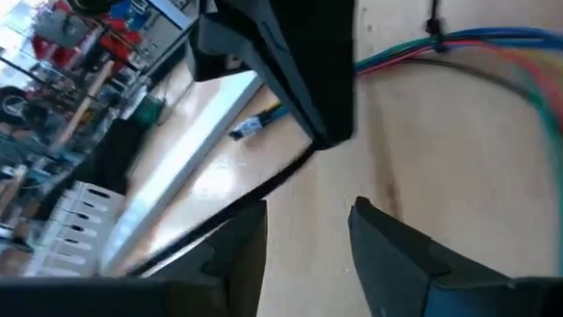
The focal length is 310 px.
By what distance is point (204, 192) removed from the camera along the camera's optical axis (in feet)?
0.762

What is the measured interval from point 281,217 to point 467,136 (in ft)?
0.311

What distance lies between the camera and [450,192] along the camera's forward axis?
0.380 feet

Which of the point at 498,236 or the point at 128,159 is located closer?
the point at 498,236

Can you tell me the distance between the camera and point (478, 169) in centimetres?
11.4

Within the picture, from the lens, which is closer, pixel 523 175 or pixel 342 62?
pixel 523 175

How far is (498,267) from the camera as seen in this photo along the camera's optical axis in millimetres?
95

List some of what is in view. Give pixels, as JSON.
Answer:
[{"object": "thin dark tie", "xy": [436, 26]}]

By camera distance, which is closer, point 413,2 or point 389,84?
point 389,84

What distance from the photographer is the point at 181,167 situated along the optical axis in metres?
0.282

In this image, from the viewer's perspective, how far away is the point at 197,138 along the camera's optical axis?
0.951 ft

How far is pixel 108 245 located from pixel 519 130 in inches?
13.05

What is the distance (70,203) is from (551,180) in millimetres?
373

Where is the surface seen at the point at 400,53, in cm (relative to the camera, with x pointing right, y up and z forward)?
(6.6, 5.8, 17.2)

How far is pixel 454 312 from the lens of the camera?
51 mm

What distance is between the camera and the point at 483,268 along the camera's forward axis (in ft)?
0.198

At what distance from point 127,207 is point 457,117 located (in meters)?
0.307

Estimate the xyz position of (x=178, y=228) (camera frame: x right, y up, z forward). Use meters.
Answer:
(-0.076, -0.052, 0.230)
